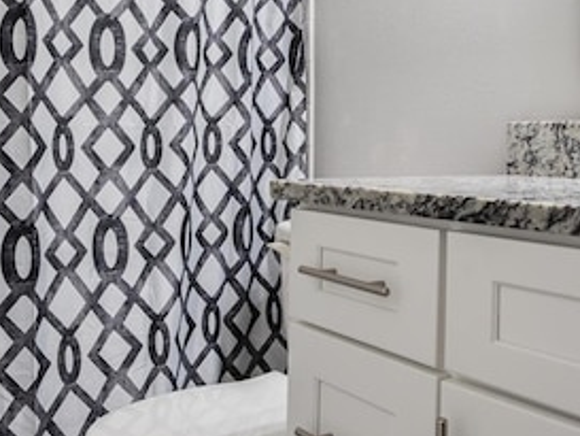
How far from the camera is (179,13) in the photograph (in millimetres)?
1800

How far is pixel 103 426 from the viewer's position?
151cm

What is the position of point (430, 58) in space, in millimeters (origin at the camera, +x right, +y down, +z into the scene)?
(311, -355, 1733)

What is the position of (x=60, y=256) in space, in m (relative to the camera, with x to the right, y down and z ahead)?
(-0.49, 0.08, 1.69)

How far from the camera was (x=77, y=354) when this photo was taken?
1.73 metres

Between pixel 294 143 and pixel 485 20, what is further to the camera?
pixel 294 143

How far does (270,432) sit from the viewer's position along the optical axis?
1.48 metres

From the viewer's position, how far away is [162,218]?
181 cm

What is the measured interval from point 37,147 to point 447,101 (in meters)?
0.88

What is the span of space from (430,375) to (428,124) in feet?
3.10

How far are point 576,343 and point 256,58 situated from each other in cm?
137

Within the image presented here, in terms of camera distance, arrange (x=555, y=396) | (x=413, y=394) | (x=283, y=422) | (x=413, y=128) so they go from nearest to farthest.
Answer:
(x=555, y=396) → (x=413, y=394) → (x=283, y=422) → (x=413, y=128)

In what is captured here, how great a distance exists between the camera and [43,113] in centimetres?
163

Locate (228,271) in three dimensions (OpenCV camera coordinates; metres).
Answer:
(-0.15, 0.13, 1.96)

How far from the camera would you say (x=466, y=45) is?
64.7 inches

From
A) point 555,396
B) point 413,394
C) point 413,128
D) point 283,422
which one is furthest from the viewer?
point 413,128

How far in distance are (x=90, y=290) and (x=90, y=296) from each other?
0.01 meters

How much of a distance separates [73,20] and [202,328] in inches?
31.0

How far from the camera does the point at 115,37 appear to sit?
1.72 meters

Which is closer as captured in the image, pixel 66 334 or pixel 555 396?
pixel 555 396

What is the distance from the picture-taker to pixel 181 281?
73.3 inches

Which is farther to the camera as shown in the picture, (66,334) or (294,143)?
(294,143)

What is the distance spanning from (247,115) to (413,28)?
46 cm
